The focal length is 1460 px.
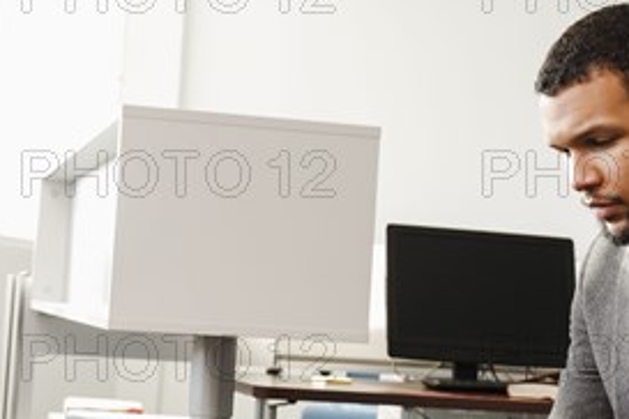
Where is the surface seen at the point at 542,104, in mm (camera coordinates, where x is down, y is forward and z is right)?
(-110, 1543, 239)

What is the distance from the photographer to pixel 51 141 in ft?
20.5

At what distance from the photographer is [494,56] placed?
649 cm

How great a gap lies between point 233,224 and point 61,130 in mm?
4316

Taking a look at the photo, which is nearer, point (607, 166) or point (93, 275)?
point (607, 166)

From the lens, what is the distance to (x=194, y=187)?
6.99ft

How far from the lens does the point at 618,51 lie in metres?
1.48

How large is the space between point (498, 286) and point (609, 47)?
177 cm

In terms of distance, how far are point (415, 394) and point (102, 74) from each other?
425cm

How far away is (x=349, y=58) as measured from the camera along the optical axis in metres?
6.65

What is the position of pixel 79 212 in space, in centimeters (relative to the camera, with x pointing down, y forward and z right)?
(1, 318, -52)

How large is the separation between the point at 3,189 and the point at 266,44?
154cm

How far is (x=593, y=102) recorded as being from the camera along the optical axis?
58.4 inches

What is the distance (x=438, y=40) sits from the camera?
6.56m

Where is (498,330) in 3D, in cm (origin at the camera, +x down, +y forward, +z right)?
(26, 319, 40)

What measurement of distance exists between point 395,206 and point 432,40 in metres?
0.76

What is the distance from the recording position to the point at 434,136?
21.4 feet

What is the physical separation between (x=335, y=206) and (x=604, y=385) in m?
0.66

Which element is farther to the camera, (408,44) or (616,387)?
(408,44)

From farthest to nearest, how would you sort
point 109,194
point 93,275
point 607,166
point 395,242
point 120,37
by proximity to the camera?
point 120,37
point 395,242
point 93,275
point 109,194
point 607,166

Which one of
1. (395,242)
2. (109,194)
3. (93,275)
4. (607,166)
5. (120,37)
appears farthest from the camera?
(120,37)

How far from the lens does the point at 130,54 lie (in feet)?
22.3
